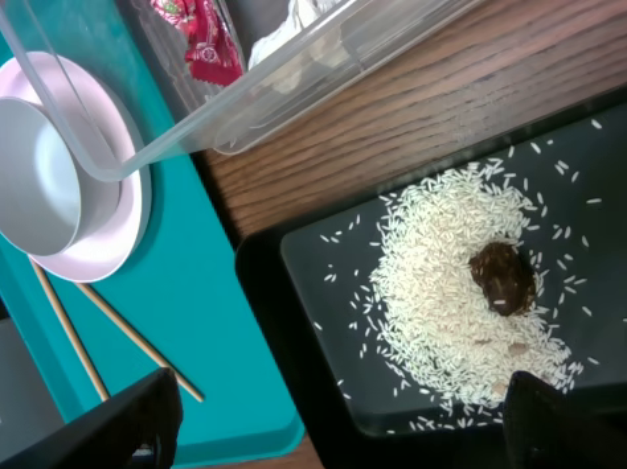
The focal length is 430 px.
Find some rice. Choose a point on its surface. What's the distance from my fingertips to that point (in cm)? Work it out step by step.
Where the fingertips would meet: pixel (339, 393), depth ≈ 9.5 cm
Rice: pixel (447, 336), depth ≈ 27.1 cm
Forward = object depth - fingertip depth = 27.1 - 9.5 = 17.6 cm
Right of the fingertips ≈ 6.8 cm
Down from the fingertips ≈ 2.9 cm
Distance = sqrt(forward^2 + right^2 + down^2) = sqrt(17.6^2 + 6.8^2 + 2.9^2) = 19.1 cm
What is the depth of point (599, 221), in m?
0.223
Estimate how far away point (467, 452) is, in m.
0.277
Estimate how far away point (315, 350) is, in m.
0.312
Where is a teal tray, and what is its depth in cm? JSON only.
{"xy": [175, 292], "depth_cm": 35.6}
